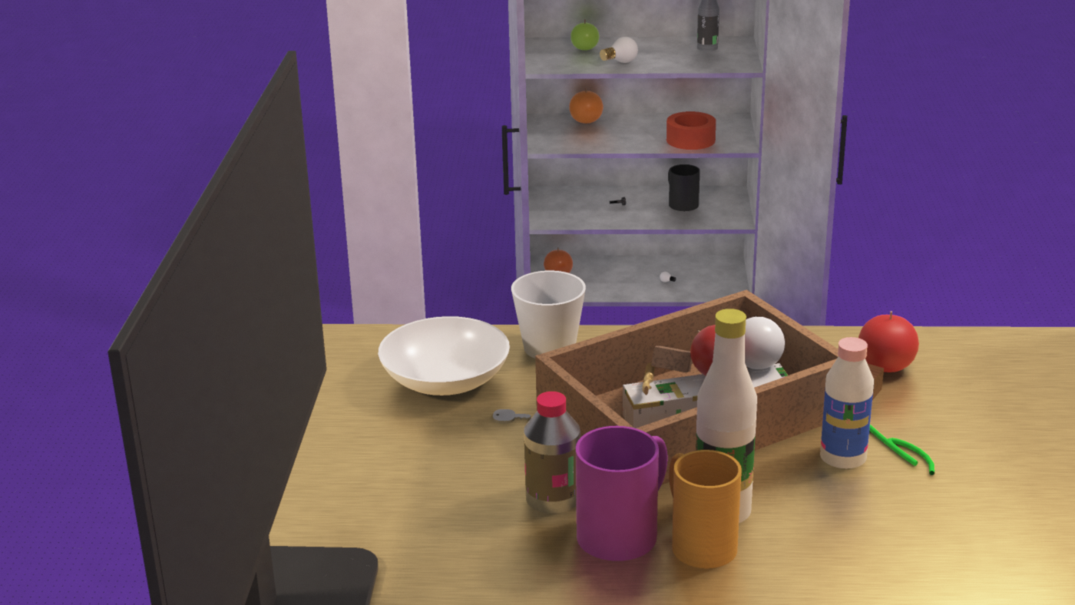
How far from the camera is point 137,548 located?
113.64 inches

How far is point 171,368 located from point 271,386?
31.5 centimetres

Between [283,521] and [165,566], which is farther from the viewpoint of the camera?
[283,521]

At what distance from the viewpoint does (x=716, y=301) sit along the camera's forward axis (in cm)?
190.6

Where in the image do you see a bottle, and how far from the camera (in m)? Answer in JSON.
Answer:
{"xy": [550, 455], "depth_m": 1.623}

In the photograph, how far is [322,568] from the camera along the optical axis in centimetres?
156.7

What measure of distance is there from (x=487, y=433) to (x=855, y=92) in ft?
10.922

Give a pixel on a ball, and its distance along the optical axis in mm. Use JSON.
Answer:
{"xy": [762, 343], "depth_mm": 1787}

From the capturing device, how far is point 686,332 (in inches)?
74.47

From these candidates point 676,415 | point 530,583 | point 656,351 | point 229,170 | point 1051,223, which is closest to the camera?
point 229,170

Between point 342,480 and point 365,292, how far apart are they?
1.563 m

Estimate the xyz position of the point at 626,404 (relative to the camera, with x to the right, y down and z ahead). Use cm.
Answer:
(10.2, 11.6, 179.1)

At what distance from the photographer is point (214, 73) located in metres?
5.127

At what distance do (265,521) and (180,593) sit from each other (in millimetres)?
268

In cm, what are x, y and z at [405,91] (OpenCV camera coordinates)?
(-25.6, -40.7, 304.8)

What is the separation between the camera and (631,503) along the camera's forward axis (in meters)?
1.553

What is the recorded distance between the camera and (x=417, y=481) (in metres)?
1.714

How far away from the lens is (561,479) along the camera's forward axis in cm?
163.9

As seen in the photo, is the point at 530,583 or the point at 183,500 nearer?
the point at 183,500
